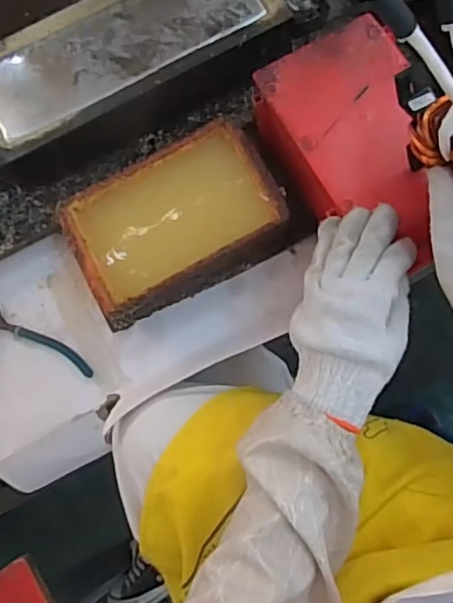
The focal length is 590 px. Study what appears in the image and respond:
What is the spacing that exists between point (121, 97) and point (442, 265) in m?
0.366

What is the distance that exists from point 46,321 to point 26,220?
11.6 cm

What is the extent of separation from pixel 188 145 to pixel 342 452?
1.097ft

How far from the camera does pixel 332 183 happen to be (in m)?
0.507

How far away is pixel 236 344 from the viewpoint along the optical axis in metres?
0.588

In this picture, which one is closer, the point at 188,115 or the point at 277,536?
the point at 277,536

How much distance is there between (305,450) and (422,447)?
16.6cm

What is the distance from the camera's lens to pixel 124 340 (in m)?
0.620

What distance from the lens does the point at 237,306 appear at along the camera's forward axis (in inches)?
23.80

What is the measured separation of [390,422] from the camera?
0.559 m

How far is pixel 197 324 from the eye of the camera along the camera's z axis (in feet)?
1.991

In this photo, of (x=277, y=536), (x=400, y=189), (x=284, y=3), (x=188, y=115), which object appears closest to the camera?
(x=277, y=536)

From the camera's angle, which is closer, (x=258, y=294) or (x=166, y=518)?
(x=166, y=518)

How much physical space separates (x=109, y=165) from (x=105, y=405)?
0.851 ft

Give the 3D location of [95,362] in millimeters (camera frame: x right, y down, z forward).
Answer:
(-130, 58, 622)

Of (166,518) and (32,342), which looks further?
(32,342)

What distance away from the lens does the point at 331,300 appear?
448 mm

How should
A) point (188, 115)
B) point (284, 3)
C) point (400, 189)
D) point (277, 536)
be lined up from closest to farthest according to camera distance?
point (277, 536), point (400, 189), point (284, 3), point (188, 115)

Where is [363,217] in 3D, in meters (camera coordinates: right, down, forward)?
(0.115, -0.071, 0.479)

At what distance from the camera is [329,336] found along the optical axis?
17.47 inches

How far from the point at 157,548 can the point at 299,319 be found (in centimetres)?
24.5

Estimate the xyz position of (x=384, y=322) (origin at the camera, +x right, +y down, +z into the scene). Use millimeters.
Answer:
(120, 15, 440)

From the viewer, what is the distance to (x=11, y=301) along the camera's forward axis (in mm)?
651
